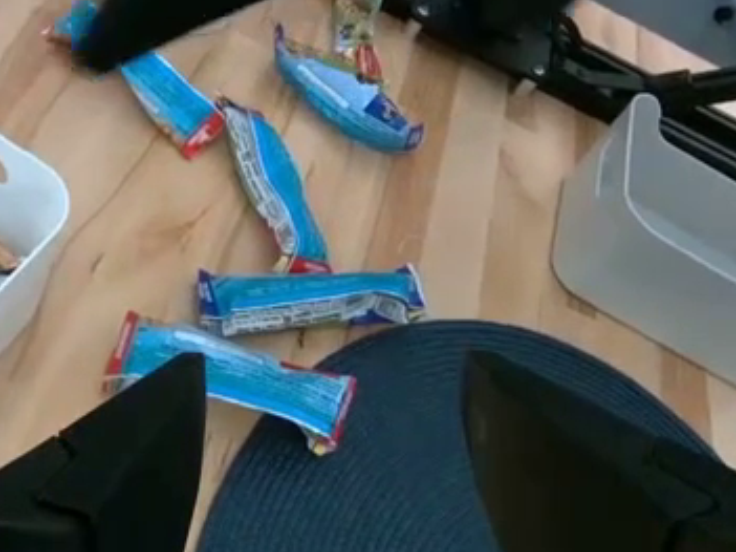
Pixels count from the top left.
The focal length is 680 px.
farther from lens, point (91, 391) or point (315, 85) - point (315, 85)
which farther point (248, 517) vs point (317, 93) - point (317, 93)
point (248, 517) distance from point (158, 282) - 131 mm
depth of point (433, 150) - 509 mm
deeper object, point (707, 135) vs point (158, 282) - point (707, 135)
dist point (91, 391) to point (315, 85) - 255 mm
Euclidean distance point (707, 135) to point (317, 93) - 398 mm
